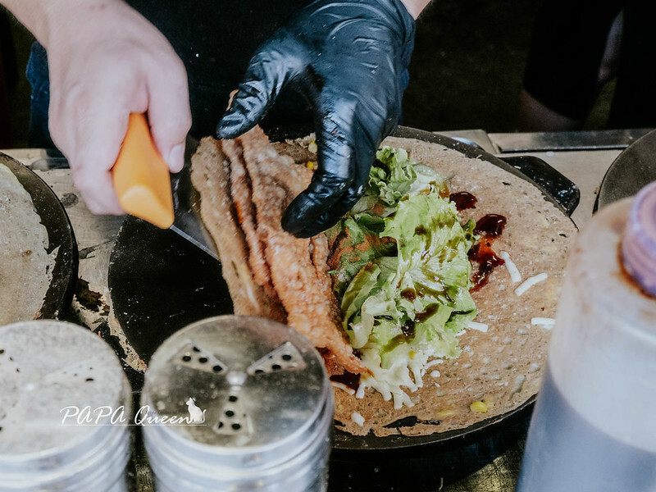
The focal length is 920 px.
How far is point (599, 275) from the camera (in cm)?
39.0
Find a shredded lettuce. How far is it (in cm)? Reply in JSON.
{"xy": [403, 272], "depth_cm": 70.2}
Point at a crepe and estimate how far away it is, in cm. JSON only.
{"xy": [497, 304], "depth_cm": 71.4}
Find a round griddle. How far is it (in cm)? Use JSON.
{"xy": [201, 291], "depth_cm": 69.1}
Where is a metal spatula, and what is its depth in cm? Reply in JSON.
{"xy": [159, 187], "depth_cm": 55.9}
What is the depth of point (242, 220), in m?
0.692
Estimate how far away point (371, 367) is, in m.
0.652
